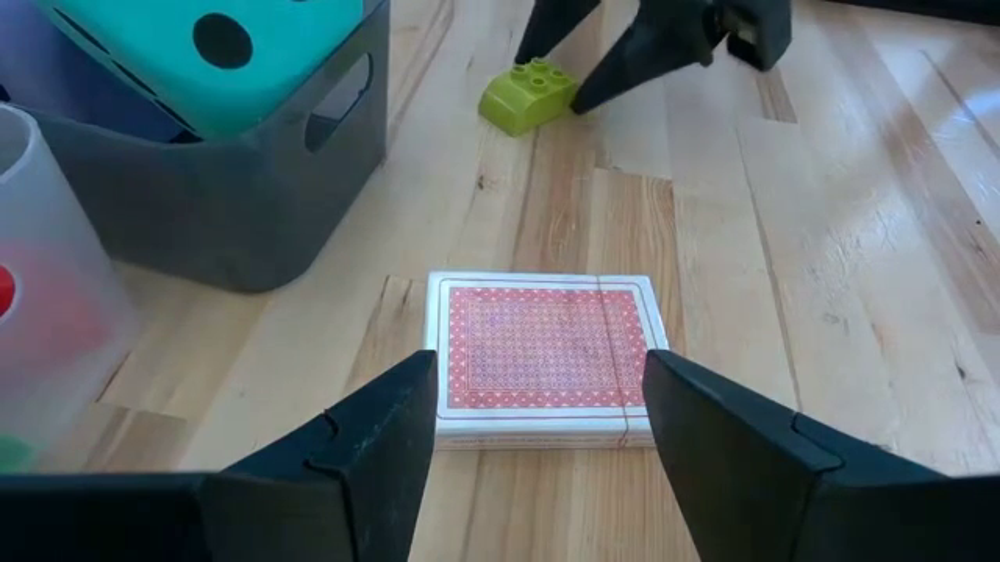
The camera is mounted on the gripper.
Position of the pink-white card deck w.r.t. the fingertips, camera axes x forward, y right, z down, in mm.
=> 78, 5, 0
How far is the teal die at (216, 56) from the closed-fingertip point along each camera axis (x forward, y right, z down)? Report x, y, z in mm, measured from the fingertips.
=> 49, -101, -91
